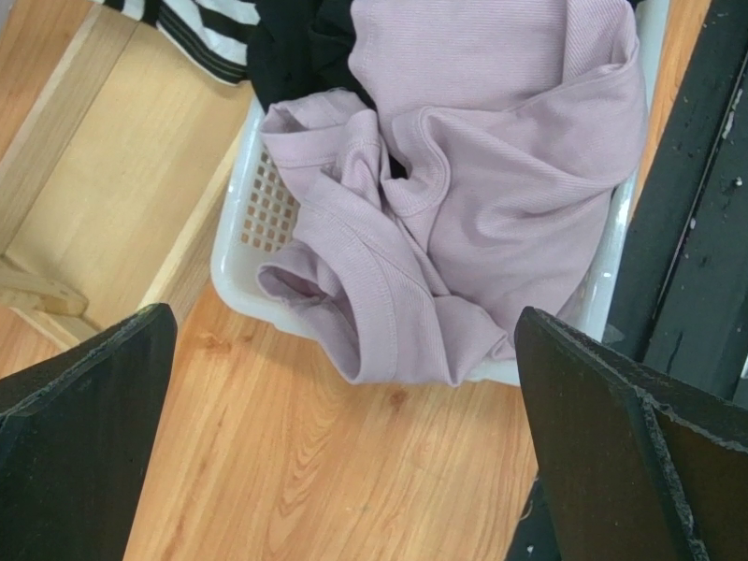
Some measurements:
1. Sorting detections by x descending, would the lilac garment @ (495, 57) come after or before an object sitting exactly at the image centre?
A: before
B: after
A
2. From which side should air be blown at the lilac garment @ (495, 57) to move it away from the photo's middle, left or right?
A: left
B: right
A
